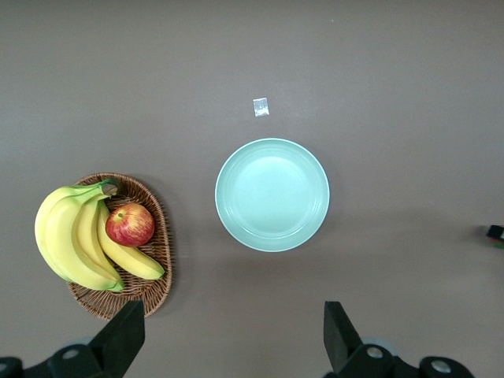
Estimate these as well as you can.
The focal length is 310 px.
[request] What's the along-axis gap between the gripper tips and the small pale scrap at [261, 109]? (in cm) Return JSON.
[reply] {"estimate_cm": 38.8}
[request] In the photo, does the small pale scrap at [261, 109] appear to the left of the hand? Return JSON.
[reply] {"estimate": false}
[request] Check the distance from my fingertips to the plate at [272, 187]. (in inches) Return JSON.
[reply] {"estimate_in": 15.3}
